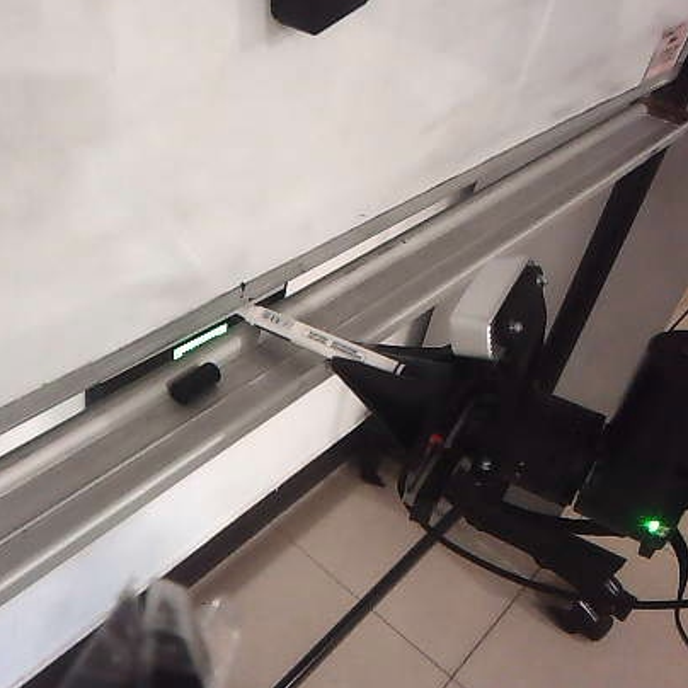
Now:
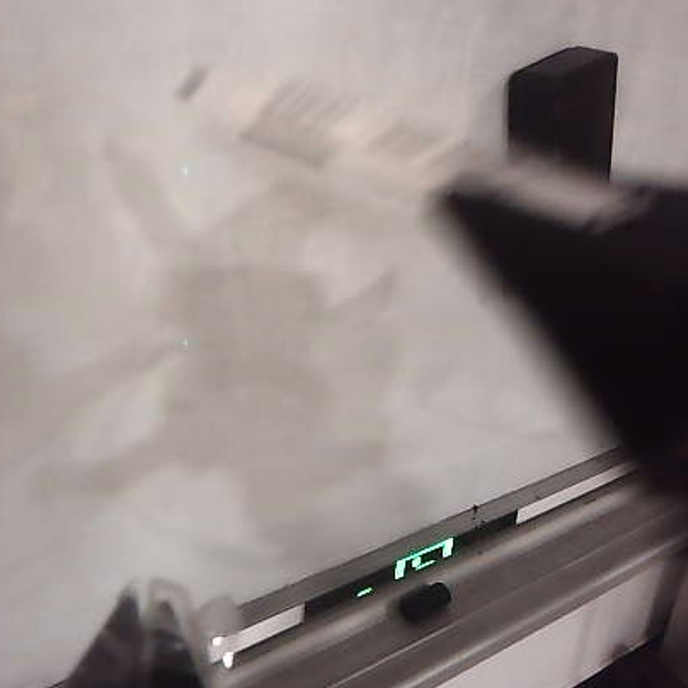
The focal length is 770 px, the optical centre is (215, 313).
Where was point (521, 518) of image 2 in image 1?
[290, 291]
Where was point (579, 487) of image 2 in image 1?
[344, 257]
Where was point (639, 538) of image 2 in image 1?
[393, 303]
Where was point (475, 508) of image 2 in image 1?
[243, 285]
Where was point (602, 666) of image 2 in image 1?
[356, 423]
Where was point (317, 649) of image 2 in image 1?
[86, 442]
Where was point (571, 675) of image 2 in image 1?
[332, 433]
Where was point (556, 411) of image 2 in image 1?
[321, 181]
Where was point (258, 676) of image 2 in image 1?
[22, 478]
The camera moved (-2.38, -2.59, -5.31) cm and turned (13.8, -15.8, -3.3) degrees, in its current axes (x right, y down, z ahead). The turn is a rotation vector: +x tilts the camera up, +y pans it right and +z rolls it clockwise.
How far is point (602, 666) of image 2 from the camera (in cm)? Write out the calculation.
Match in image 1: (356, 423)
Lens distortion: small
With the camera's turn undone = (356, 423) rotated by (-13.8, 15.8, 3.3) degrees = (600, 662)
Parallax in y = 662 - 666 = -4 px, too small to triangulate
Depth by eye: about 143.2 cm
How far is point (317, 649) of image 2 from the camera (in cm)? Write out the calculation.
Match in image 1: (86, 442)
Lens distortion: small
With the camera's turn undone = (86, 442) rotated by (-13.8, 15.8, 3.3) degrees = (286, 641)
Parallax in x = 286 - 317 = -31 px
Pixels from centre = 286 - 215 = 71 px
Depth = (focal length * move right - pixels from centre * move ahead) / parallax = (770 * (-2.38) - 71 * (-5.31)) / (-31) = (-1832.6 - (-377.01)) / (-31) = -1455.59 / (-31) = 47.0 cm
